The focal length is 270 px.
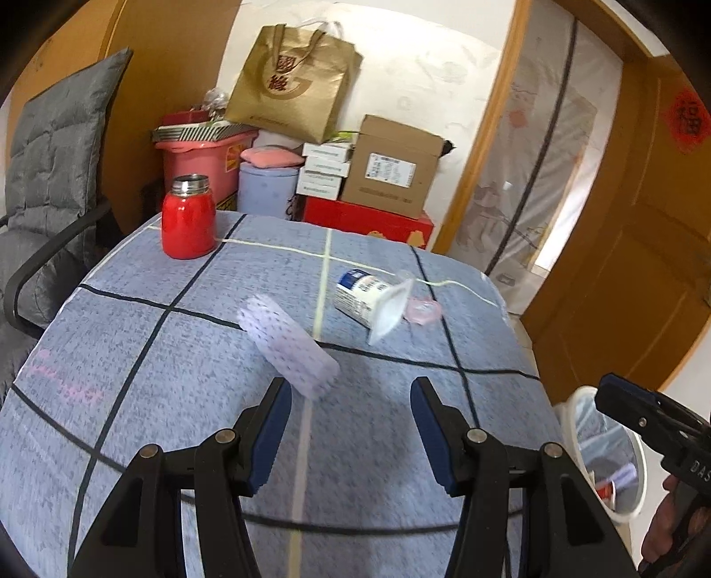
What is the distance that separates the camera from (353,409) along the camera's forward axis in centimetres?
21.3

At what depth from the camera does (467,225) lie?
1.213 m

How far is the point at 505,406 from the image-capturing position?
0.804 ft

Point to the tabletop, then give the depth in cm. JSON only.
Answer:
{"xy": [187, 391], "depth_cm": 18.0}

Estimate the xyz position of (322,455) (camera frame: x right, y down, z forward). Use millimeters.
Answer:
(-21, 103, 174)

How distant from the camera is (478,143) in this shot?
28.95 inches

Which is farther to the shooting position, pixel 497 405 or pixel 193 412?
pixel 497 405

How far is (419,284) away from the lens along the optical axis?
1.300 feet

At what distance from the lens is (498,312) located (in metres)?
0.415

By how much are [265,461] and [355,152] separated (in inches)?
29.52

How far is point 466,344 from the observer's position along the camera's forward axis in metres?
0.312

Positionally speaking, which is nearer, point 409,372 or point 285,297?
point 409,372

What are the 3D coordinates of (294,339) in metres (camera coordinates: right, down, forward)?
(-0.045, 0.023, 0.210)

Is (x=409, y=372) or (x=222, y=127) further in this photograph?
(x=222, y=127)

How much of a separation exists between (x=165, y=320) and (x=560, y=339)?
4.757 ft

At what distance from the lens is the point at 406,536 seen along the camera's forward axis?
13.5cm

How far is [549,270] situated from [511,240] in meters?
0.368

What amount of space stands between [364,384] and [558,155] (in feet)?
4.809
